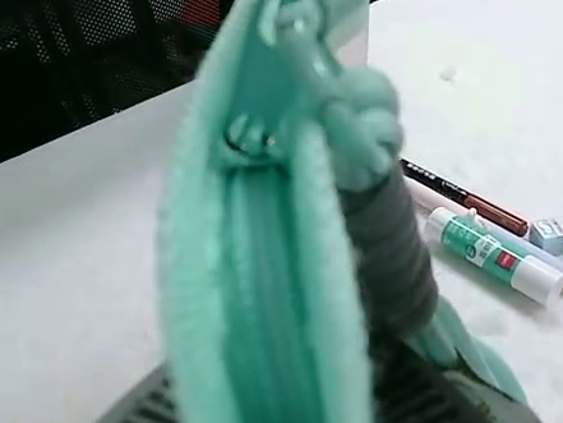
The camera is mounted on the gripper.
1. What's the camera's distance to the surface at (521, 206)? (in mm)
around 382 mm
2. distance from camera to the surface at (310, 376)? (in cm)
around 12.5 cm
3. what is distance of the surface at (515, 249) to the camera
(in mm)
around 328 mm
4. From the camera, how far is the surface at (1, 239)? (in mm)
around 426 mm
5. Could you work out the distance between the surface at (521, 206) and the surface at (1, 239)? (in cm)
around 36.2 cm
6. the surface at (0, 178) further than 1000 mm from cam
no
